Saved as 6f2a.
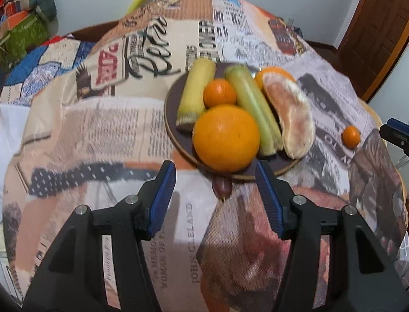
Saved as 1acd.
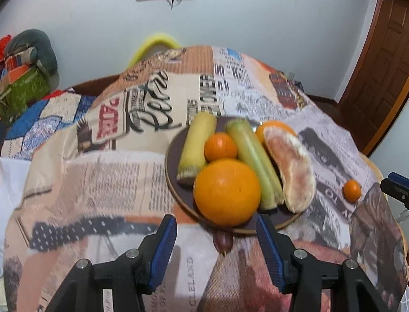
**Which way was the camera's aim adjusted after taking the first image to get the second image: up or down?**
up

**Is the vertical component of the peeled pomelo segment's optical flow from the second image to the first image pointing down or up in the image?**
up

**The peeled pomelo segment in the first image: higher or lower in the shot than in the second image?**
higher

